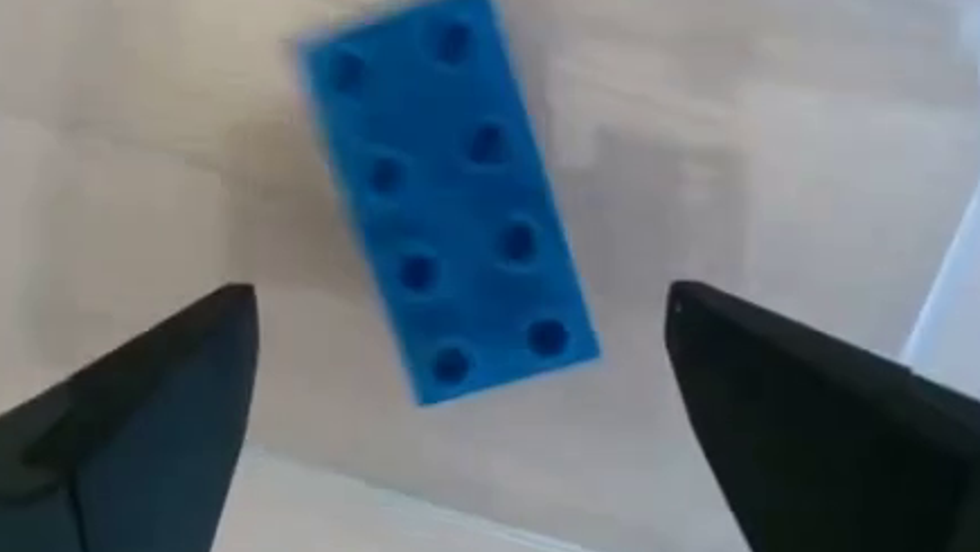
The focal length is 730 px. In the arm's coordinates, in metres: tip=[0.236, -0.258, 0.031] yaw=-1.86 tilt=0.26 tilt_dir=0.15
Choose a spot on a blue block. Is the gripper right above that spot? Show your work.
Blue block: pixel (449, 194)
Going straight down, the gripper lands at: (468, 301)
Gap right in the picture: about -0.003 m
Gap up in the picture: about 0.017 m
Picture right, in the arm's axes = (cos(yaw), sin(yaw)) = (cos(-1.86), sin(-1.86)) = (-0.285, -0.958)
Picture up, in the arm's axes = (-sin(yaw), cos(yaw)) = (0.958, -0.285)
Move = gap right * picture right + gap up * picture up = -0.003 * (-0.285, -0.958) + 0.017 * (0.958, -0.285) = (0.017, -0.002) m
Goal = tip + move = (0.236, -0.258) + (0.017, -0.002) = (0.253, -0.260) m
Length of the move = sqrt(0.017^2 + (-0.002)^2) = 0.017 m
Lined up (within 0.02 m)? 0.017 < 0.02, so yes
